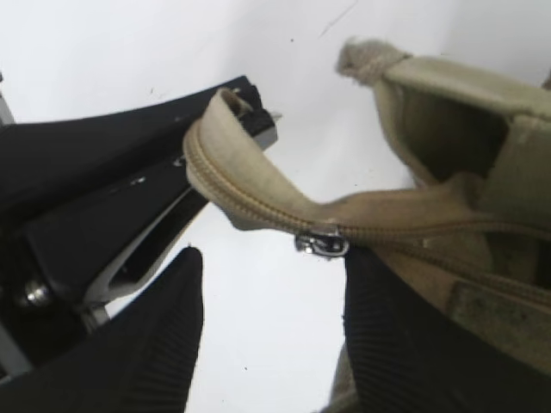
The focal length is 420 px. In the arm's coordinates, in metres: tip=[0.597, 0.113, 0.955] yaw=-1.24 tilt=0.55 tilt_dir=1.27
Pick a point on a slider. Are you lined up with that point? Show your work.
Slider: at (322, 243)
Going straight down, the gripper lands at: (387, 200)
Offset right in the image ≈ 0.017 m, after correcting for the viewing angle (in raw pixels, the point is left of the landing spot)
Offset up in the image ≈ 0.013 m, after correcting for the viewing angle (in raw pixels, the point is below the landing spot)
Image right, in the arm's axes = (cos(yaw), sin(yaw)) = (cos(-1.24), sin(-1.24)) = (0.325, -0.946)
Image up, in the arm's axes = (-sin(yaw), cos(yaw)) = (0.946, 0.325)
Move = offset right * image right + offset up * image up = 0.017 * (0.325, -0.946) + 0.013 * (0.946, 0.325) = (0.018, -0.012) m
New position = tip + move = (0.597, 0.113) + (0.018, -0.012) = (0.615, 0.101) m
Distance to move = sqrt(0.018^2 + (-0.012)^2) = 0.022 m
Lined up (within 0.02 m)? 0.022 >= 0.02, so no
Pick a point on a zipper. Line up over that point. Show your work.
Zipper: at (259, 201)
Going straight down, the gripper lands at: (387, 200)
Offset right in the image ≈ 0.003 m
Offset up in the image ≈ 0.024 m
Image right, in the arm's axes = (cos(yaw), sin(yaw)) = (cos(-1.24), sin(-1.24)) = (0.325, -0.946)
Image up, in the arm's axes = (-sin(yaw), cos(yaw)) = (0.946, 0.325)
Move = offset right * image right + offset up * image up = 0.003 * (0.325, -0.946) + 0.024 * (0.946, 0.325) = (0.024, 0.005) m
New position = tip + move = (0.597, 0.113) + (0.024, 0.005) = (0.621, 0.118) m
Distance to move = sqrt(0.024^2 + 0.005^2) = 0.025 m
Lined up already (within 0.02 m)? 0.025 >= 0.02, so no
